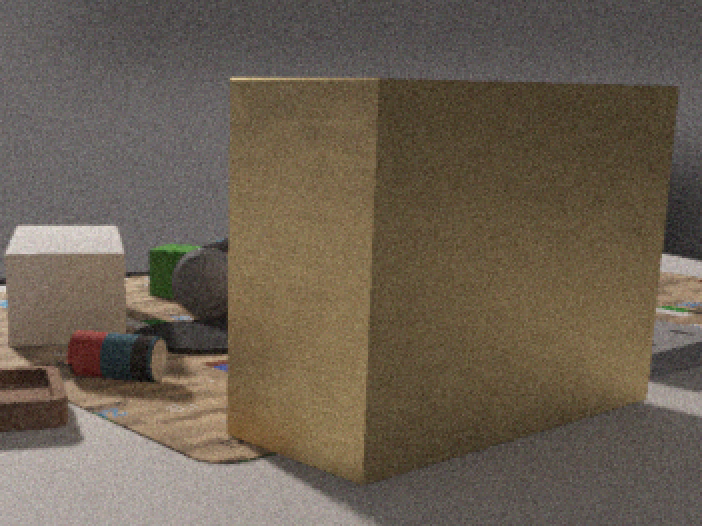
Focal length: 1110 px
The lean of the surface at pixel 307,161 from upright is 0 degrees.
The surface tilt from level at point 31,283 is 90 degrees.
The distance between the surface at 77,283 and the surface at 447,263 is 298 millimeters.
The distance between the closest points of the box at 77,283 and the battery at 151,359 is 65 millimeters.
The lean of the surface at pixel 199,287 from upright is 0 degrees.
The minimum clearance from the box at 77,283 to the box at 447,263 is 189 millimeters.
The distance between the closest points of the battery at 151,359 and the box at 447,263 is 92 millimeters.
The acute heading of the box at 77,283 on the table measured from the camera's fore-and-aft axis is 14 degrees.
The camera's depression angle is 8 degrees.
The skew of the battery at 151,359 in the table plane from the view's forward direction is 79 degrees.
